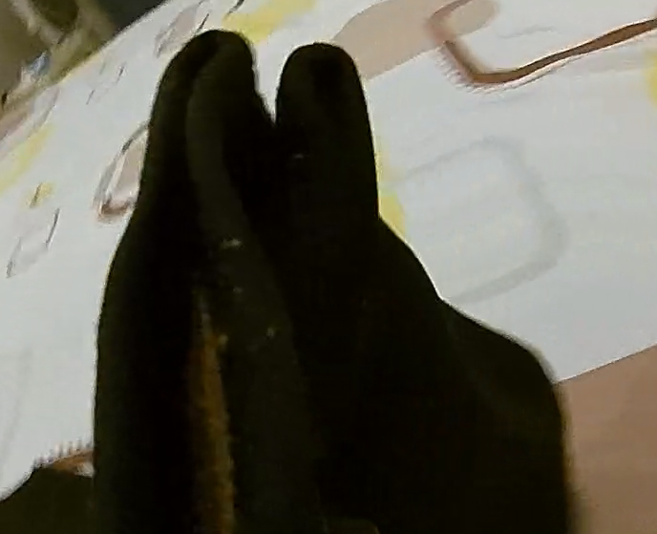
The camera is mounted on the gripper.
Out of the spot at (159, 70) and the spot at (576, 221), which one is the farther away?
My answer is the spot at (159, 70).
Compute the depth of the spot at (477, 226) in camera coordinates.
It's roughly 38.7 cm from the lens.
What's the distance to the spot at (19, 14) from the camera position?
I'd say 232.3 cm.
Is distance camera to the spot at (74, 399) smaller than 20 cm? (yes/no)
no
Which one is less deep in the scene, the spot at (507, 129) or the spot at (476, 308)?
The spot at (476, 308) is closer to the camera.
